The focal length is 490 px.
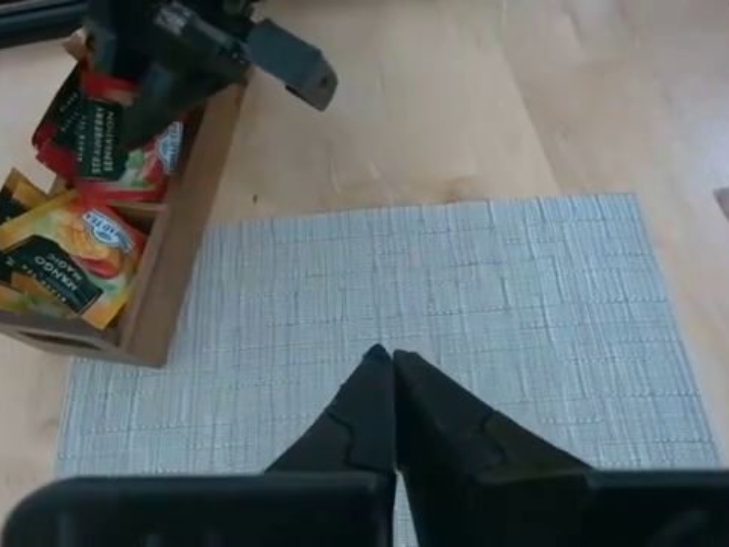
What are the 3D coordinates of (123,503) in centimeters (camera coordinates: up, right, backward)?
(-1.6, -1.7, -3.4)

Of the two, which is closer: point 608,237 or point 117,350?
point 117,350

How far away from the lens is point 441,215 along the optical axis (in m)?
0.320

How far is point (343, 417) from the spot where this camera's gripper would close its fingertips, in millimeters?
38

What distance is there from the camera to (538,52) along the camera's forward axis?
37.5 cm

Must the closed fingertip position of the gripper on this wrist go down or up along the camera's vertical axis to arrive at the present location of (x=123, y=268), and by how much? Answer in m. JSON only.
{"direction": "up", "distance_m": 0.023}

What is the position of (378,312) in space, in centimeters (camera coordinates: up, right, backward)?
(-2.3, 0.8, -29.4)

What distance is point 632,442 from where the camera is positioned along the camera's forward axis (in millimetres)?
263

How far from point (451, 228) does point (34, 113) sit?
1.062 ft

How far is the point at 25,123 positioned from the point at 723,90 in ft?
1.671

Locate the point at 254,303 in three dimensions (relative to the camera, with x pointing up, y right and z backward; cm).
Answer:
(-1.8, -6.8, -29.8)

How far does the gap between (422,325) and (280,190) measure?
0.132m

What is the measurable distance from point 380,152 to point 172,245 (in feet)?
0.499

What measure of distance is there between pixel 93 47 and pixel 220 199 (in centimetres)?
11.3

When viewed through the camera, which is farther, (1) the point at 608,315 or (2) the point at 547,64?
(2) the point at 547,64

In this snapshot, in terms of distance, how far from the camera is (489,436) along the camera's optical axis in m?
0.066

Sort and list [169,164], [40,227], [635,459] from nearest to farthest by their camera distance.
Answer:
[40,227], [635,459], [169,164]

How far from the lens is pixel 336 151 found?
342 mm

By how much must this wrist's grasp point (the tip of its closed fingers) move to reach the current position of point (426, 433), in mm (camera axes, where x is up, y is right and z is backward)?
(-4, 4, 35)

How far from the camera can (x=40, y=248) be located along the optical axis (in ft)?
0.738

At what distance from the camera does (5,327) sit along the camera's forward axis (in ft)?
0.773

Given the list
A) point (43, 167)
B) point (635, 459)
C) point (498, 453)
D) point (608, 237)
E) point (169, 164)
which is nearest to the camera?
point (498, 453)

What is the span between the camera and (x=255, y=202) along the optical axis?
32.7cm

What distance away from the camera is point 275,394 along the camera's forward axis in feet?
0.905

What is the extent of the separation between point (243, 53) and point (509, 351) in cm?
21.0

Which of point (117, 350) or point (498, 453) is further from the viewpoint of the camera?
point (117, 350)

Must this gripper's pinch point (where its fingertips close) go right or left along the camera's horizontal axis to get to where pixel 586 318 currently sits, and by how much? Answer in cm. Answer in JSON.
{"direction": "right", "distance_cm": 12.4}
